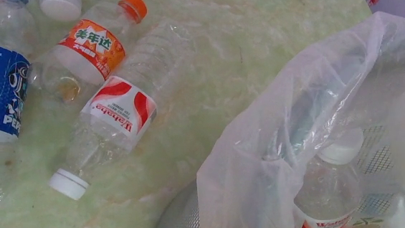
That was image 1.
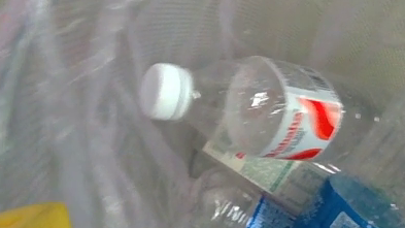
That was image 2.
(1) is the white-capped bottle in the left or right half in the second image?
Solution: Right.
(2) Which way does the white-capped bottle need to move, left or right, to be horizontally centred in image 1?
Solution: Right.
